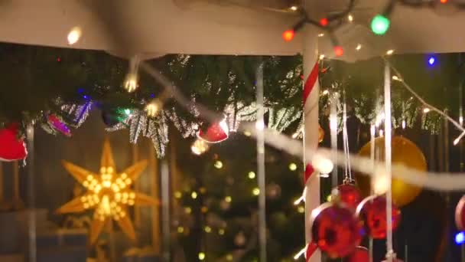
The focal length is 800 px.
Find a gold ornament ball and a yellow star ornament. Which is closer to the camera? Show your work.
Gold ornament ball: at (398, 157), depth ≈ 249.6 cm
Yellow star ornament: at (107, 194), depth ≈ 400.4 cm
Depths: 249.6 < 400.4
Closer to the camera: gold ornament ball
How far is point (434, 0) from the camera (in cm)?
196.2
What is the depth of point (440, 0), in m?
1.956
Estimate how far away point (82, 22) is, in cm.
187.3
